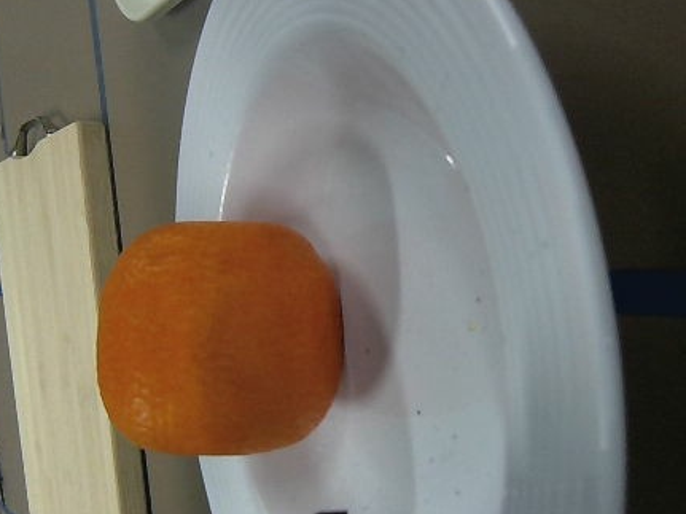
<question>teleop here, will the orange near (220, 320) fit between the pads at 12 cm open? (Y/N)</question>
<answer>Y</answer>
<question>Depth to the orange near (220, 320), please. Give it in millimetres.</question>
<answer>Approximately 185 mm</answer>
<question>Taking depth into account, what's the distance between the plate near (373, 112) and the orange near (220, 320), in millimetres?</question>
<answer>Approximately 66 mm</answer>
